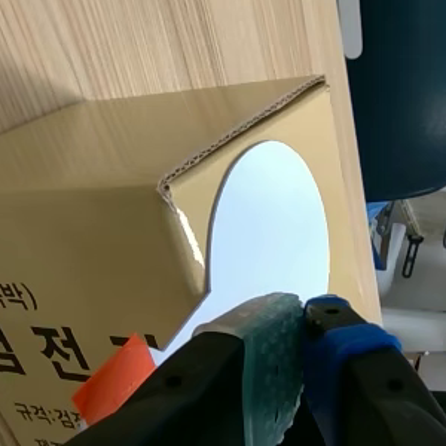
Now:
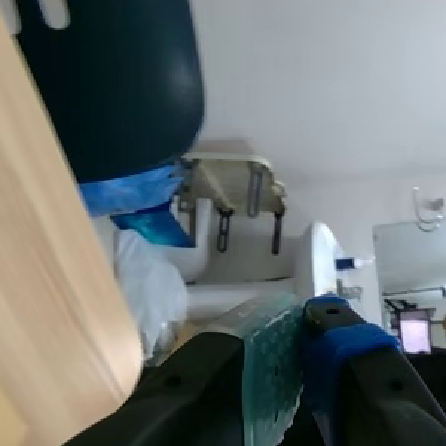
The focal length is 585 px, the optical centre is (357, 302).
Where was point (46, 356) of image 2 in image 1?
hidden
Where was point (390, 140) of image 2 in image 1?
out of view
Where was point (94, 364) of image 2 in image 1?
hidden
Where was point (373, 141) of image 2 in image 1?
out of view
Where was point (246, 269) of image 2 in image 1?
[426, 298]
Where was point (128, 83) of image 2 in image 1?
[410, 111]
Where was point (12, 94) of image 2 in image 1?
[338, 115]
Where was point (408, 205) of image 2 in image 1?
out of view
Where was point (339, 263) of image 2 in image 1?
out of view
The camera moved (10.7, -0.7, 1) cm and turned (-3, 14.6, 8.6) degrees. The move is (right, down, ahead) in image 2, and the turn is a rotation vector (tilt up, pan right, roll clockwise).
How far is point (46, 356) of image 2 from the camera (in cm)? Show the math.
In image 1: hidden, so can't triangulate
Depth by eye ≈ 47.4 cm
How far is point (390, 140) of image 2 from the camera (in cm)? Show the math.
In image 1: out of view, so can't triangulate
Depth by eye ≈ 197.0 cm
